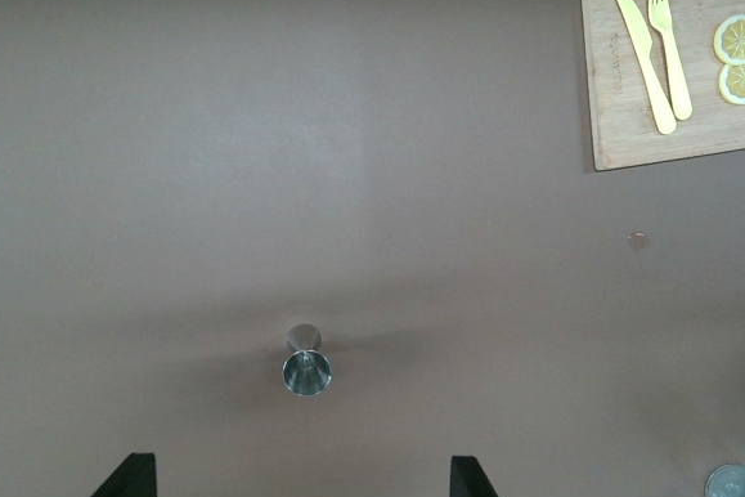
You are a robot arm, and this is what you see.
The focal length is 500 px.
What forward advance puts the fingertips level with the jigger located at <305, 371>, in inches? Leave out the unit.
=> 14.3
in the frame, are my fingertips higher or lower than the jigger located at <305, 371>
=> lower
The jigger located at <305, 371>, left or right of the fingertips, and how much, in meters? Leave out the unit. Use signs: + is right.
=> -0.025
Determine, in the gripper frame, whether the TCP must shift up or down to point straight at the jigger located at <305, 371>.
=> down
